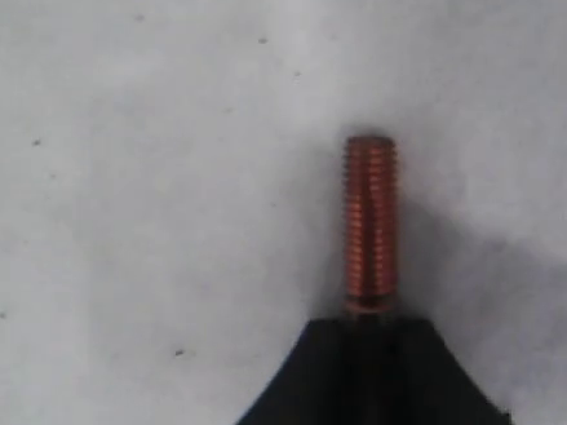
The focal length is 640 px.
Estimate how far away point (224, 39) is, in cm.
10.9
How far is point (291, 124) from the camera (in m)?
0.112
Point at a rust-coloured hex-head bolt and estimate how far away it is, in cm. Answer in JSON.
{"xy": [371, 164], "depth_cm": 10.7}
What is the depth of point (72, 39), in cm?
11.2
